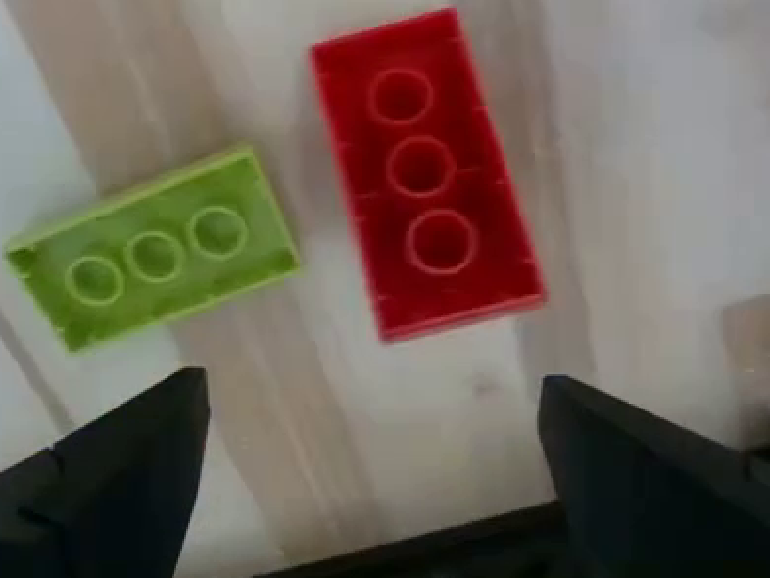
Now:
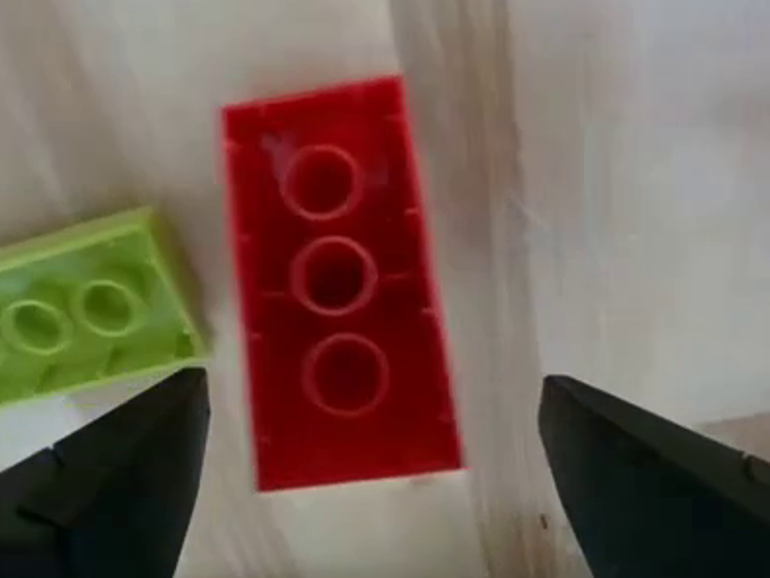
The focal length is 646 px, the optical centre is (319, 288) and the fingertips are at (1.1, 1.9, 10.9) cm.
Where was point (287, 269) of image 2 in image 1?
[382, 165]
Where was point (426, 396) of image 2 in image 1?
[508, 248]
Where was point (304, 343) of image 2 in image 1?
[404, 221]
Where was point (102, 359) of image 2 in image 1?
[212, 282]
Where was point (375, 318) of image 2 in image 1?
[458, 196]
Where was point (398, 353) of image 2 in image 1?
[480, 221]
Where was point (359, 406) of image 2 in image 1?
[456, 263]
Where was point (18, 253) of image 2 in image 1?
[142, 188]
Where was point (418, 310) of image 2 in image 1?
[493, 183]
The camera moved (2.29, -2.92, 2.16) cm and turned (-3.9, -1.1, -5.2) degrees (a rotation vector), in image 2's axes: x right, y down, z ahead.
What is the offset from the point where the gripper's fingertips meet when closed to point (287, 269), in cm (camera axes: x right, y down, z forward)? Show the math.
In image 1: (382, 165)
Lens distortion: small
With the camera's turn undone = (382, 165) rotated by (3.9, 1.1, 5.2) degrees = (409, 125)
Shift in y = 125 − 269 = -144 px
Pixels from centre = 125 − 288 = -163 px
Depth = (focal length × move down − pixels from centre × move ahead) / shift = (646 × (-2.92) − (-163) × 2.16) / (-144) = (-1886.32 − (-352.08)) / (-144) = -1534.24 / (-144) = 10.7 cm
Right of the camera = (x − centre x) × depth / focal length = (287 − 319) × 10.7 / 646 = -0.5 cm
Down from the camera = (y − centre y) × depth / focal length = (269 − 288) × 10.7 / 646 = -0.3 cm
From the fingertips = (right, down, depth) − fingertips = (-0.5, -0.3, 10.7) − (1.1, 1.9, 10.9) = (-1.6, -2.2, -0.2) cm
Between the fingers? no
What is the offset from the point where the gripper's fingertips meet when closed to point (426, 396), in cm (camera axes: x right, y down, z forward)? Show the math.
In image 1: (508, 248)
Lens distortion: small
With the camera's turn undone = (508, 248) rotated by (3.9, 1.1, 5.2) degrees = (528, 221)
Shift in y = 221 − 396 = -175 px
Pixels from centre = 221 − 288 = -67 px
Depth = (focal length × move down − pixels from centre × move ahead) / shift = (646 × (-2.92) − (-67) × 2.16) / (-175) = (-1886.32 − (-144.72)) / (-175) = -1741.6 / (-175) = 10.0 cm
Right of the camera = (x − centre x) × depth / focal length = (426 − 319) × 10.0 / 646 = 1.7 cm
Down from the camera = (y − centre y) × depth / focal length = (396 − 288) × 10.0 / 646 = 1.7 cm
From the fingertips = (right, down, depth) − fingertips = (1.7, 1.7, 10.0) − (1.1, 1.9, 10.9) = (0.6, -0.2, -0.9) cm
Between the fingers? yes
